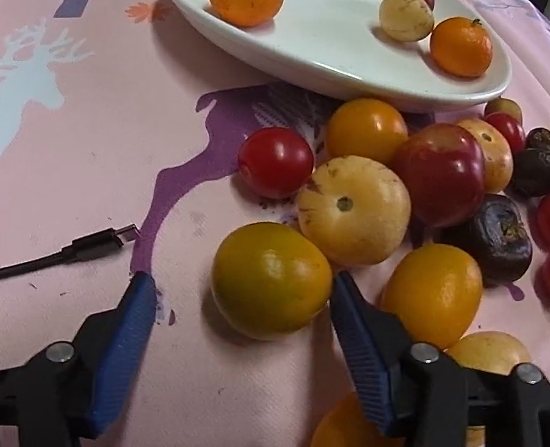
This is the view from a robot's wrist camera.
[request] Distance between the surface at 39,361 and the surface at 190,258 please
Reply in plain English.
[reply] Straight-line distance, the surface at 39,361 to the surface at 190,258: 7.5 cm.
[request] Distance between the surface at 365,309 and the surface at 318,88 please
Reply in plain English.
[reply] Straight-line distance, the surface at 365,309 to the surface at 318,88: 11.1 cm.
[request] Distance between the surface at 437,284 and the surface at 293,72 please
Reply in plain English.
[reply] Straight-line distance, the surface at 437,284 to the surface at 293,72: 10.8 cm.
[request] I'd like the distance from the camera to the surface at 293,72. Use a full sentence.
[reply] The camera sees the surface at 293,72 at a depth of 16.0 cm.
[request] So how far away from us is the surface at 190,258 in this picture? Use a full sentence.
[reply] The distance between the lens and the surface at 190,258 is 13.7 cm.
[request] Compute the depth of the surface at 138,267 in camera coordinates. Use a full sentence.
[reply] The camera is separated from the surface at 138,267 by 13.1 cm.
